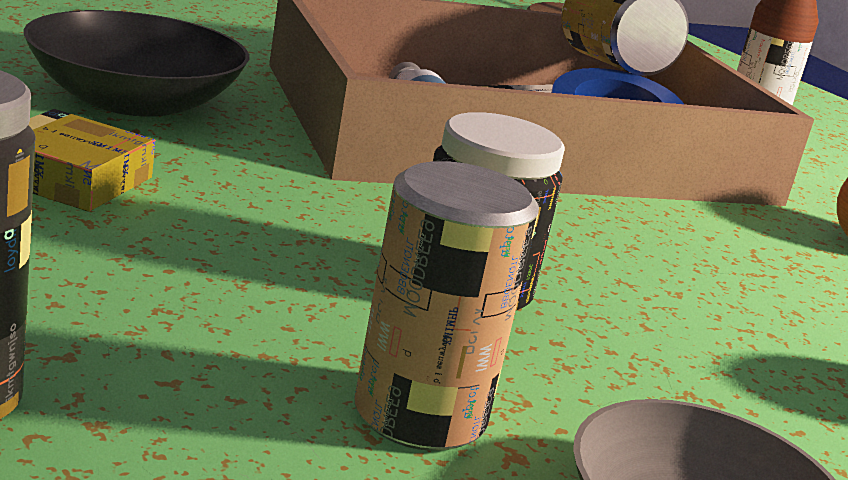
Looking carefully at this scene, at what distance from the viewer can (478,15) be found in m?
1.083

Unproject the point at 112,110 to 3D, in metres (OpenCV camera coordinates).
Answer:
(-0.228, -0.095, 0.867)

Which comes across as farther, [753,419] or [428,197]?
[753,419]

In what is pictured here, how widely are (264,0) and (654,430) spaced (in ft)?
2.710

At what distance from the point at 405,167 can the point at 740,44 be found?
446.1 centimetres

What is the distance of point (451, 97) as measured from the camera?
2.732 ft

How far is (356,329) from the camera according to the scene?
25.36 inches

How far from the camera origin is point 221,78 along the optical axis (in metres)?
0.863

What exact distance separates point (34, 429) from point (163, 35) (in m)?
0.521

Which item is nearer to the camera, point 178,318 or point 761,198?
point 178,318

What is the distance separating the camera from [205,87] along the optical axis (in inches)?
33.74

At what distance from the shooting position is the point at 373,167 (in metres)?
0.839

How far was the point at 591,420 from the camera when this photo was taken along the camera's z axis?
546mm

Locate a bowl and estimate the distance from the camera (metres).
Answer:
(135, 55), 0.959 metres

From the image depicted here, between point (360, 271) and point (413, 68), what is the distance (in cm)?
32.2

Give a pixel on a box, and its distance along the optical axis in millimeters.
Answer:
(87, 159), 719 millimeters

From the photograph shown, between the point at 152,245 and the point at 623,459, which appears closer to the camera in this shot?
the point at 623,459

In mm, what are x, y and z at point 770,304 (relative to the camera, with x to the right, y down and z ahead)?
(227, 42, 775)

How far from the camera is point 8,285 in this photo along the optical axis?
0.480 m
